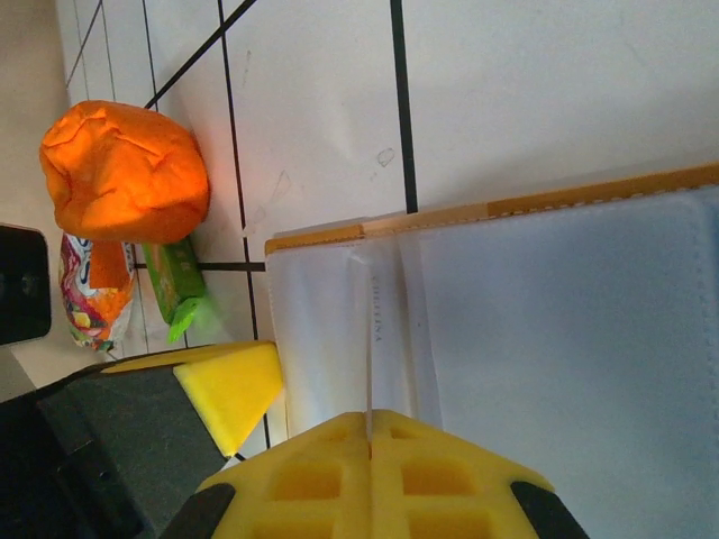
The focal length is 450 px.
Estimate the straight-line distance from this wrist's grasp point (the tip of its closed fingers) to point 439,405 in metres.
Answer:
0.026

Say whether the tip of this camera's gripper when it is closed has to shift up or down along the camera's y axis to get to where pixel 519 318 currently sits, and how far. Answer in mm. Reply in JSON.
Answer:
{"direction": "up", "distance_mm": 25}

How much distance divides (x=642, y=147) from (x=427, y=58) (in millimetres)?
54

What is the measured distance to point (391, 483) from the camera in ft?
0.208

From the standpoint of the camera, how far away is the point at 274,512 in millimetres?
58

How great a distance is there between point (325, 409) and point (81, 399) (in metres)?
0.076

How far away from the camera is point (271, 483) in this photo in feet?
0.217

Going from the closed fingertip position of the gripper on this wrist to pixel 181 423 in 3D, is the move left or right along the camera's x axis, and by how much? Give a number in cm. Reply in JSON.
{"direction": "left", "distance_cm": 5.9}

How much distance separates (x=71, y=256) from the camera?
350 mm

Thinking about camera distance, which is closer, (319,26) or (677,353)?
(677,353)

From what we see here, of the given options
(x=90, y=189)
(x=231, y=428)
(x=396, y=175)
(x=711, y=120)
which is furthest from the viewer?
(x=90, y=189)

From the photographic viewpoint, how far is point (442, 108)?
4.06 inches

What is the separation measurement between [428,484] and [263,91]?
0.146 meters

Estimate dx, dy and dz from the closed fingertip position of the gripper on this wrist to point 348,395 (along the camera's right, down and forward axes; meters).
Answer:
(-0.005, 0.003, 0.045)

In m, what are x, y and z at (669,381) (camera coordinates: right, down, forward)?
(0.050, 0.017, 0.071)

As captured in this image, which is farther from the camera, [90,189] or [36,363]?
[36,363]

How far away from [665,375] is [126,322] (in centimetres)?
38.2

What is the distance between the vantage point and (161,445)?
0.140 metres

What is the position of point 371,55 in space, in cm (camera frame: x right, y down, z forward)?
(0.3, -5.9, 11.9)

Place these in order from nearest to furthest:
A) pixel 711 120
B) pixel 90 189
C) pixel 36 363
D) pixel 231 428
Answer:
pixel 711 120 → pixel 231 428 → pixel 90 189 → pixel 36 363

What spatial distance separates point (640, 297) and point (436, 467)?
4.4cm

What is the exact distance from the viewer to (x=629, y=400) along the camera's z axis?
2.98 inches

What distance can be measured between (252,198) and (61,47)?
48.4 centimetres

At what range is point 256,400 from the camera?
0.509ft

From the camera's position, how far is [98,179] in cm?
17.5

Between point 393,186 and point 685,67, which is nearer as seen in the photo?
point 685,67

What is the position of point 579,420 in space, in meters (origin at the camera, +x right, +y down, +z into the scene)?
(0.042, 0.028, 0.083)
